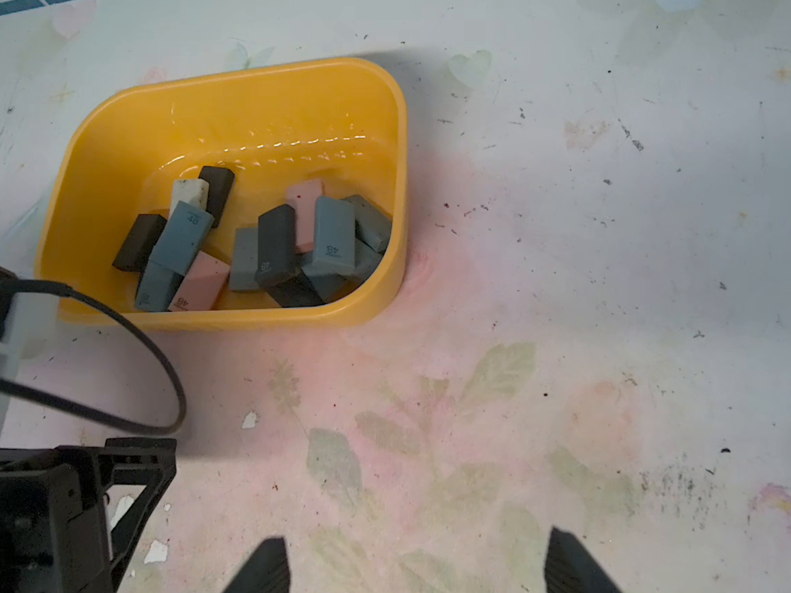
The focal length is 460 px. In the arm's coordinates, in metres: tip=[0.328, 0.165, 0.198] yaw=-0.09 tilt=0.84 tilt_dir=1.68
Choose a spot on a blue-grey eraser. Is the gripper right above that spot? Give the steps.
Blue-grey eraser: at (177, 246)
Spot straight below the gripper: (475, 503)
Gap right in the image ≈ -0.199 m
Gap up in the image ≈ 0.154 m
Image right, in the arm's axes = (cos(yaw), sin(yaw)) = (cos(-0.09), sin(-0.09)) = (0.996, -0.090)
Image up, in the arm's axes = (-sin(yaw), cos(yaw)) = (0.090, 0.996)
Move = gap right · image right + gap up · image up = -0.199 · (0.996, -0.090) + 0.154 · (0.090, 0.996) = (-0.184, 0.171) m
Goal = tip + move = (0.328, 0.165) + (-0.184, 0.171) = (0.144, 0.336) m
Length of the move = √((-0.184)² + 0.171²) = 0.251 m
Lined up (within 0.02 m)? 0.251 ≥ 0.02, so no
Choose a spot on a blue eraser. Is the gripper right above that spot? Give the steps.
Blue eraser: at (246, 235)
Spot straight below the gripper: (475, 503)
Gap right in the image ≈ -0.157 m
Gap up in the image ≈ 0.166 m
Image right, in the arm's axes = (cos(yaw), sin(yaw)) = (cos(-0.09), sin(-0.09)) = (0.996, -0.090)
Image up, in the arm's axes = (-sin(yaw), cos(yaw)) = (0.090, 0.996)
Move = gap right · image right + gap up · image up = -0.157 · (0.996, -0.090) + 0.166 · (0.090, 0.996) = (-0.141, 0.179) m
Goal = tip + move = (0.328, 0.165) + (-0.141, 0.179) = (0.187, 0.344) m
Length of the move = √((-0.141)² + 0.179²) = 0.228 m
Lined up (within 0.02 m)? 0.228 ≥ 0.02, so no
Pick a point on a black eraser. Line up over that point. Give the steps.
Black eraser: at (132, 257)
Spot straight below the gripper: (475, 503)
Gap right in the image ≈ -0.246 m
Gap up in the image ≈ 0.155 m
Image right, in the arm's axes = (cos(yaw), sin(yaw)) = (cos(-0.09), sin(-0.09)) = (0.996, -0.090)
Image up, in the arm's axes = (-sin(yaw), cos(yaw)) = (0.090, 0.996)
Move = gap right · image right + gap up · image up = -0.246 · (0.996, -0.090) + 0.155 · (0.090, 0.996) = (-0.231, 0.177) m
Goal = tip + move = (0.328, 0.165) + (-0.231, 0.177) = (0.097, 0.342) m
Length of the move = √((-0.231)² + 0.177²) = 0.291 m
Lined up before the move (within 0.02 m)? 0.291 ≥ 0.02, so no
